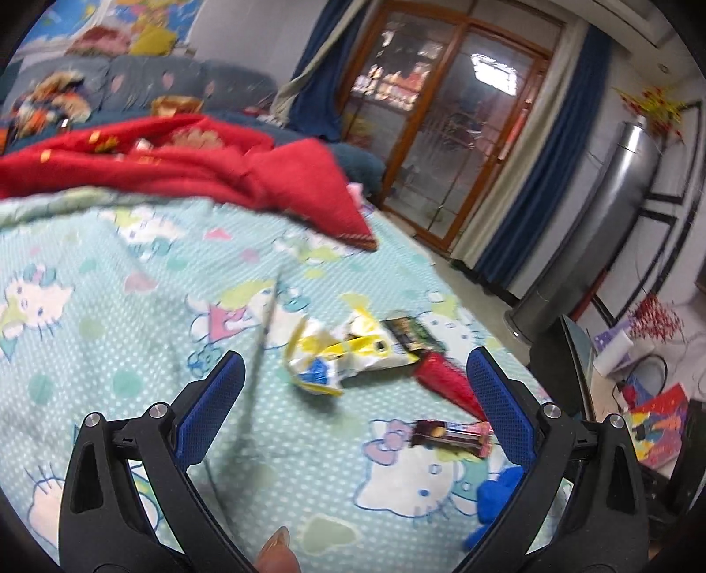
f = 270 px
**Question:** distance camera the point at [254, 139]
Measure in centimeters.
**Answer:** 41.0

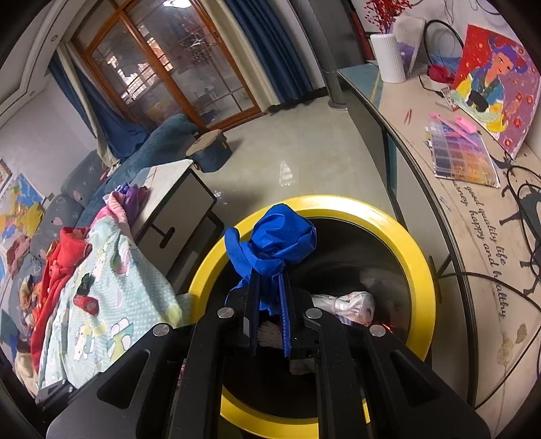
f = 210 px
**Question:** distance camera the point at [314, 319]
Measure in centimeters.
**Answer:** 7.2

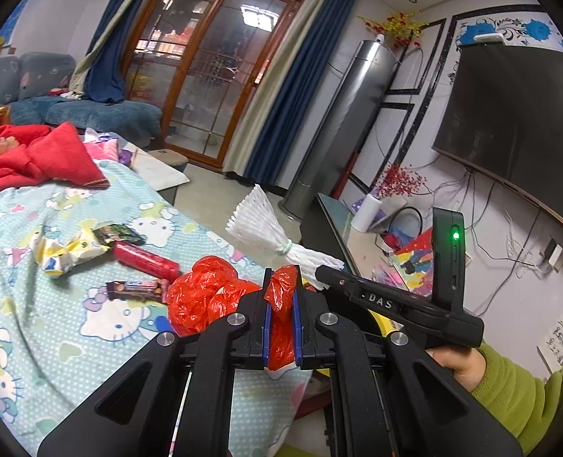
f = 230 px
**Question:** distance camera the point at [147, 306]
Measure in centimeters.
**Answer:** 21.8

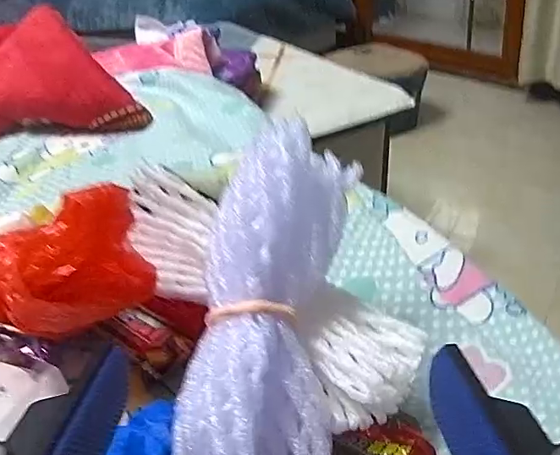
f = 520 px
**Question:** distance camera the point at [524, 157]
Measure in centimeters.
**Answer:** 150.1

